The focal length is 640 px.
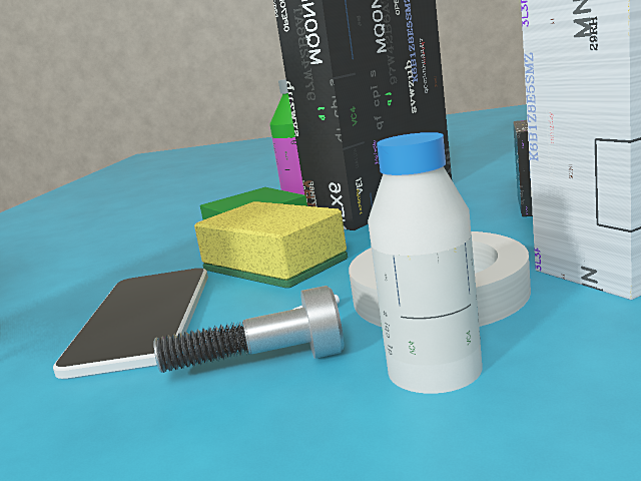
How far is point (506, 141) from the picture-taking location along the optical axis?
870mm

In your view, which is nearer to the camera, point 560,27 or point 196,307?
point 560,27

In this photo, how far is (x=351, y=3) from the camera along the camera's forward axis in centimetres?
54.4

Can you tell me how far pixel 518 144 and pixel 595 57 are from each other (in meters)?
0.183

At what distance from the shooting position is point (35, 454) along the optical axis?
30.5 centimetres

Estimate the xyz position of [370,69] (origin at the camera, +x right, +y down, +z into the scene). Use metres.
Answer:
(0.044, -0.152, 0.570)

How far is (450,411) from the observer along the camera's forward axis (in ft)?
0.943

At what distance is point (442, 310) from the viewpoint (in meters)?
0.291

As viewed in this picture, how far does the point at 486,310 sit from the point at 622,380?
86mm

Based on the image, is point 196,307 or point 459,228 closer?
point 459,228

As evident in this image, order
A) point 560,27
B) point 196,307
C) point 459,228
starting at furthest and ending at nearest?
point 196,307, point 560,27, point 459,228

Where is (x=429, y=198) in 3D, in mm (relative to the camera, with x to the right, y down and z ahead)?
(48, -18, 281)

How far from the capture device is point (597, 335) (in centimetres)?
33.3

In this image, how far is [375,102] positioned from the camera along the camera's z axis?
1.901 feet

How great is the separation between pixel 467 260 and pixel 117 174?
0.929m

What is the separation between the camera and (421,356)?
299mm

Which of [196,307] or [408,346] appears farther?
[196,307]

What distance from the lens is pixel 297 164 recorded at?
63.8 centimetres

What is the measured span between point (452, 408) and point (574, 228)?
0.519 feet

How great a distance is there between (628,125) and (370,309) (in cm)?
17.3

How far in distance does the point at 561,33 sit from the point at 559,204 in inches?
3.96

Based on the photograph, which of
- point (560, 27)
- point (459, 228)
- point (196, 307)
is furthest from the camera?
point (196, 307)

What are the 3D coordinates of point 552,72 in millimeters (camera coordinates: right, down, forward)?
(134, -97, 370)
